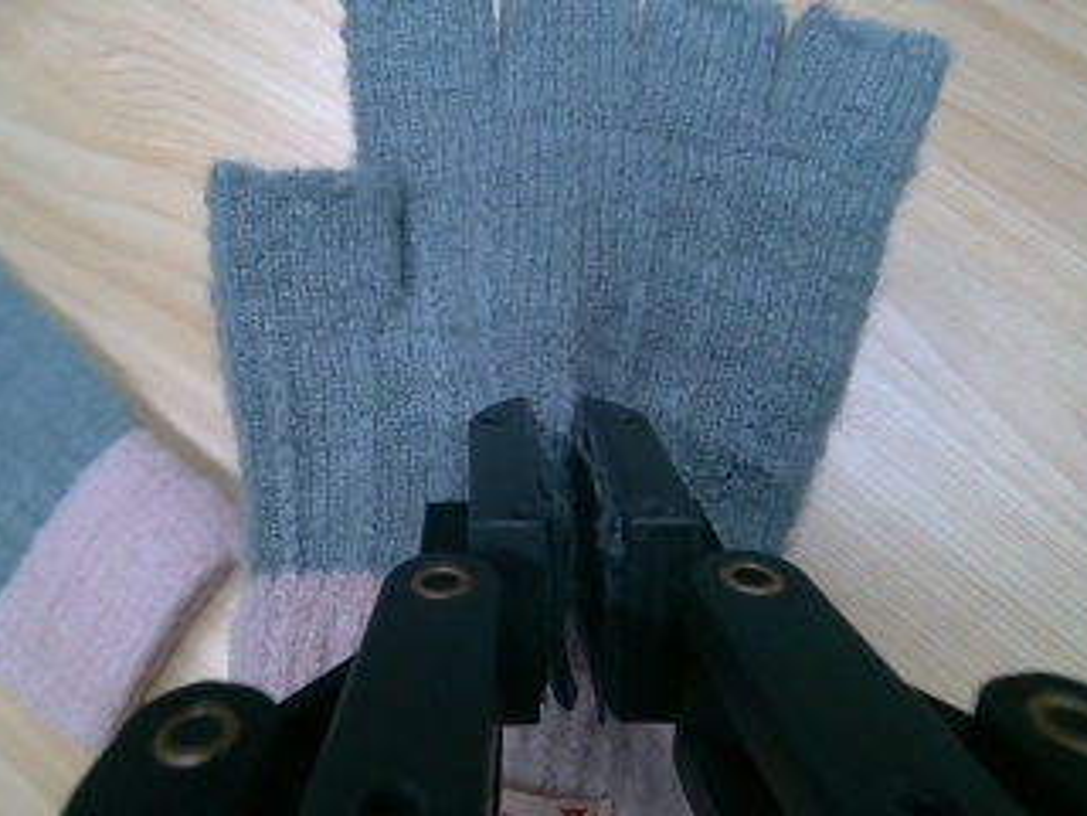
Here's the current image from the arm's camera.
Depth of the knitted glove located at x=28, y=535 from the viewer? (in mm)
216 mm
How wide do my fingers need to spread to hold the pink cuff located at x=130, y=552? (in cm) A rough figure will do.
5 cm
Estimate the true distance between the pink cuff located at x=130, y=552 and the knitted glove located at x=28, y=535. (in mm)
32 mm
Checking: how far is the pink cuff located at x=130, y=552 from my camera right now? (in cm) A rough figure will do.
21 cm
